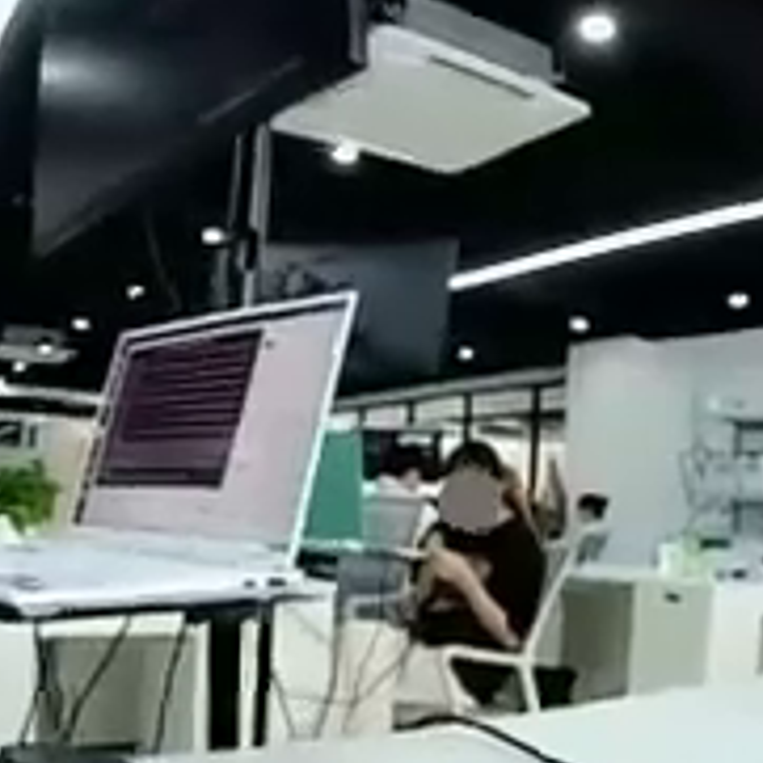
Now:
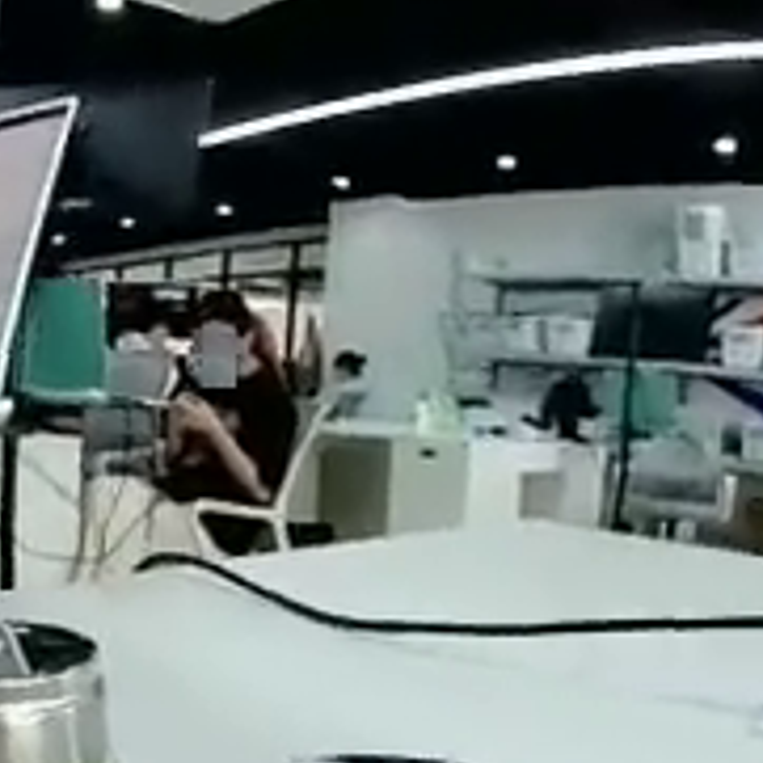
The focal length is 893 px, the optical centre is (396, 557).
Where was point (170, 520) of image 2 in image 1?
[423, 666]
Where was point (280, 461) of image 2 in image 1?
[528, 609]
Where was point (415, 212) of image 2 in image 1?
[651, 353]
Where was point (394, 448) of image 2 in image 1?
[637, 593]
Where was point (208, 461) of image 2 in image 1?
[457, 607]
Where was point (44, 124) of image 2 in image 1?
[324, 316]
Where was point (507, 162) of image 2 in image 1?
[739, 300]
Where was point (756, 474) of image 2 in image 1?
out of view
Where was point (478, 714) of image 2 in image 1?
out of view
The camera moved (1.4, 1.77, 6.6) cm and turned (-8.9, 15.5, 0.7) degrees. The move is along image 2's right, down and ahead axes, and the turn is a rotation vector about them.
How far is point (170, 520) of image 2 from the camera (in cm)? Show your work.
Same point in image 1: (423, 666)
Lens distortion: small
With the camera's turn undone = (423, 666) rotated by (8.9, -15.5, -0.7) degrees = (178, 528)
Parallax in x = 178 - 170 = 8 px, too small to triangulate
Estimated depth ≈ 229.0 cm
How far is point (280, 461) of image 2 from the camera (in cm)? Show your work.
Same point in image 1: (528, 609)
Lens distortion: small
With the camera's turn undone = (528, 609) rotated by (8.9, -15.5, -0.7) degrees = (284, 469)
Parallax in y = 469 - 461 = 8 px, too small to triangulate
Estimated depth ≈ 248.4 cm
